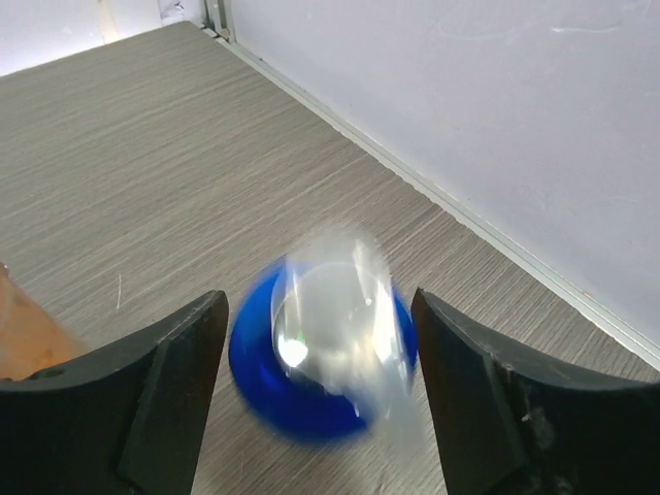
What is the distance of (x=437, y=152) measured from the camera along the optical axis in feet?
1.269

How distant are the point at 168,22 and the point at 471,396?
0.581 meters

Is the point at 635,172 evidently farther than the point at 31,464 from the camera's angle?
Yes

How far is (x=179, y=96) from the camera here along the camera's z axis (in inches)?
16.11

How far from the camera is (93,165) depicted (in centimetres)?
34.5

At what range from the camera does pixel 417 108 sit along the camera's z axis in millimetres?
378

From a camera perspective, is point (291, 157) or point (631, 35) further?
point (291, 157)

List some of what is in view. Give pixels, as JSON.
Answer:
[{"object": "blurred blue cap", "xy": [281, 400]}]

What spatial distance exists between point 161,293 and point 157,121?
194 mm

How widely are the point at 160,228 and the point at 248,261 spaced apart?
0.075 m

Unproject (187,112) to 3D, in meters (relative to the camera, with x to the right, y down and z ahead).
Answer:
(-0.134, -0.136, 0.394)

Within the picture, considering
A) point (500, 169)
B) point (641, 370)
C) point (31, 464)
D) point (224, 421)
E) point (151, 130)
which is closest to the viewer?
point (31, 464)

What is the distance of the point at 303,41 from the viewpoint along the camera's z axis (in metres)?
0.446

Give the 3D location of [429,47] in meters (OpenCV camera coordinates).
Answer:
(0.087, -0.169, 0.333)

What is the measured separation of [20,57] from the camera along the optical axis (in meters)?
0.434

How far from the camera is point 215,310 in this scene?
0.445 feet

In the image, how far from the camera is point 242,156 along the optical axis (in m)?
0.361

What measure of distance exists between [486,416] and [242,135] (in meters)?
0.345
